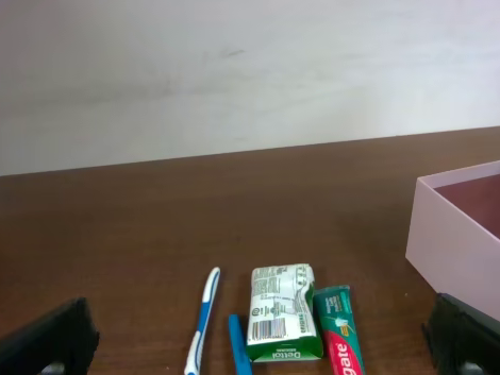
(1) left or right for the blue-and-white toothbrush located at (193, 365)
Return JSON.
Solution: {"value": "left"}
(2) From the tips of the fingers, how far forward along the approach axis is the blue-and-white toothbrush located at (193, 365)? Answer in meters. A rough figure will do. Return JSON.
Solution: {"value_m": 0.10}
